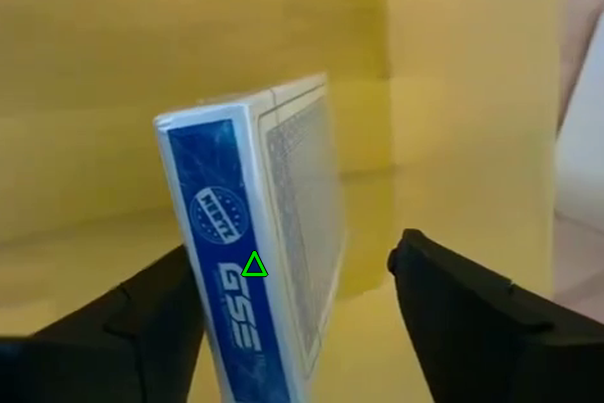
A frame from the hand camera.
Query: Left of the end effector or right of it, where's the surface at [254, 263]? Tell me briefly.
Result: Confirmed: left.
